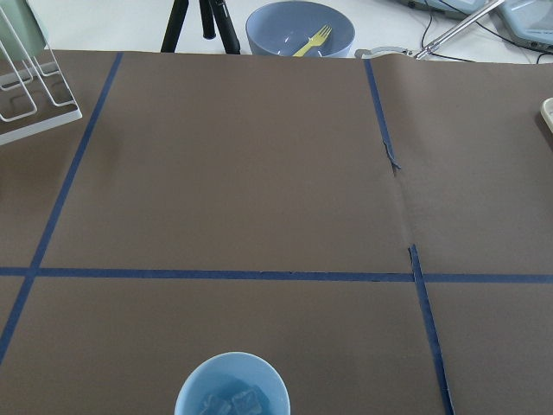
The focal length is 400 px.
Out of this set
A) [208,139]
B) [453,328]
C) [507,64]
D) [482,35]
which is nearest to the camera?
[453,328]

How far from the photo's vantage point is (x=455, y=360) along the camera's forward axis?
0.375 metres

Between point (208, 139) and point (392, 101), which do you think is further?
point (392, 101)

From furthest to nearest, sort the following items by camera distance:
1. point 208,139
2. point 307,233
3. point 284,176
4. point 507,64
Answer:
point 507,64 > point 208,139 > point 284,176 > point 307,233

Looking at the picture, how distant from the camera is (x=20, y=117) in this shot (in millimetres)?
535

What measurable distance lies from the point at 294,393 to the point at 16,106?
52.1cm

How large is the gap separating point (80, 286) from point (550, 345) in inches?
18.34

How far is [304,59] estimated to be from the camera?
2.126 ft

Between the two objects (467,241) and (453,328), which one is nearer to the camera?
(453,328)

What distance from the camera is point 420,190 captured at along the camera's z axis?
49.6cm

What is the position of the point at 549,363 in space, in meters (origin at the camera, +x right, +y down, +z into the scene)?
(0.256, 0.145, 0.376)

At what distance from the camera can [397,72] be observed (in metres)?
0.632

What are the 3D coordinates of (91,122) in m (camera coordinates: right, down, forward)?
(-0.252, -0.119, 0.544)

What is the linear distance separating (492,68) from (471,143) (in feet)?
0.645

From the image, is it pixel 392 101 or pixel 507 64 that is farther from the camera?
pixel 507 64

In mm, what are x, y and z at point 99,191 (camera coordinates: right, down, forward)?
(-210, -22, 476)

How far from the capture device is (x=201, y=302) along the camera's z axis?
0.400 metres

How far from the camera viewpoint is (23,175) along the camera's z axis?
1.591 ft

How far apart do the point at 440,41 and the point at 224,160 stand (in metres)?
0.603

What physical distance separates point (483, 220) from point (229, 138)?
331mm

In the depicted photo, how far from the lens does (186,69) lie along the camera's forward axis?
24.44 inches

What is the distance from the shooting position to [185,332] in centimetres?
38.1

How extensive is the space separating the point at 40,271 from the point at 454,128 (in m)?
0.547
